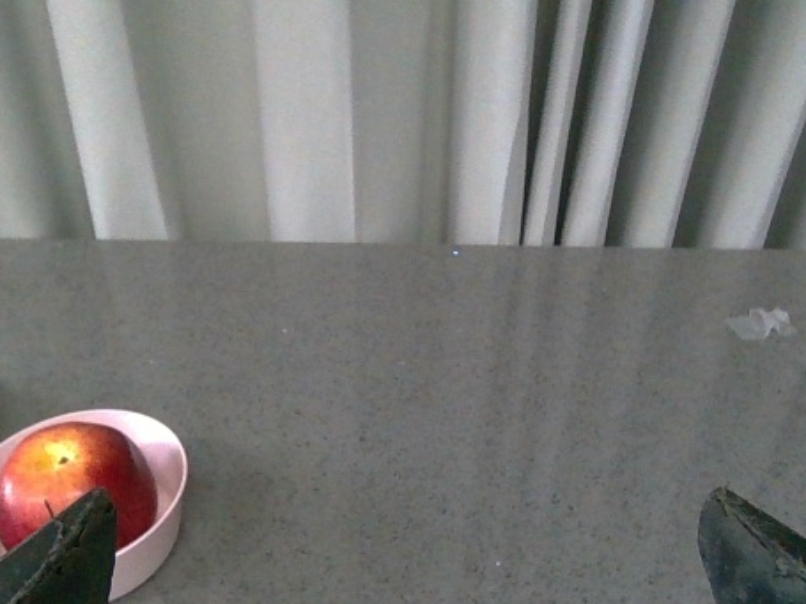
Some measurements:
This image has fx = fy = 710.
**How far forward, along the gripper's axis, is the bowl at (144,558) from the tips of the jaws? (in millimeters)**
184 mm

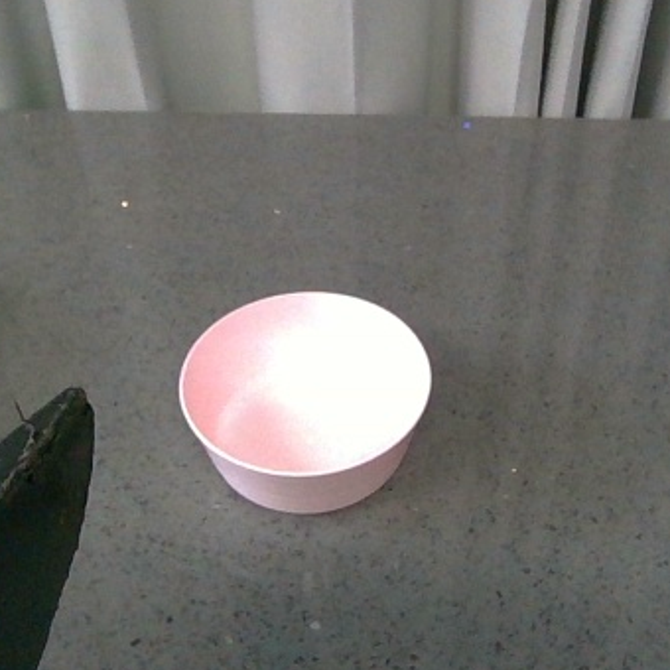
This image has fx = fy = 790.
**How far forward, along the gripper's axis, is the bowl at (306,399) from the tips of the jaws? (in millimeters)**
247 mm

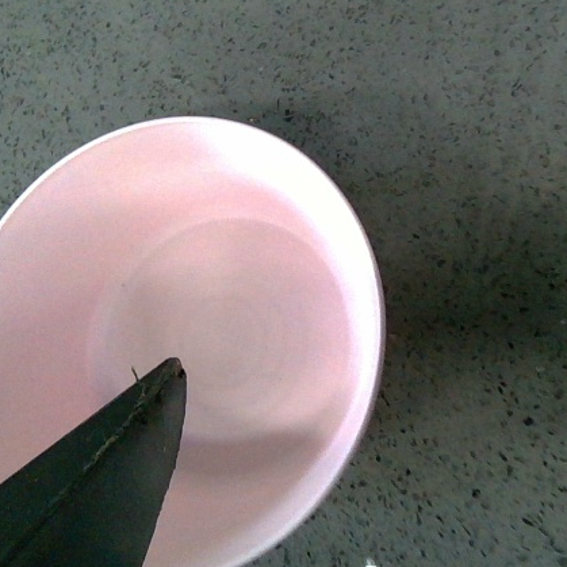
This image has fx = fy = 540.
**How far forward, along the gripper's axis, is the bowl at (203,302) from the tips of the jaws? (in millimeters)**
75 mm

